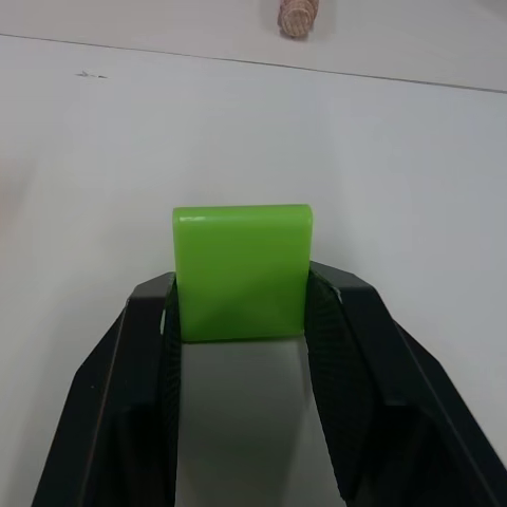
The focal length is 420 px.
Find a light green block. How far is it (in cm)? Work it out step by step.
Pixel: (243, 271)
Edge pixels: (242, 206), (245, 341)
Size in the image = √((245 - 242)² + (341 - 206)²) = 135 px
Real size ≈ 3.0 cm
Distance from the camera = focal length · real size / size in the image = 420 · 3.0 / 135 = 9.3 cm
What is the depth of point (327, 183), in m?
0.13
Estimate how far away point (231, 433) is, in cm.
8.3
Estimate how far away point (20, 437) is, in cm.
8.2
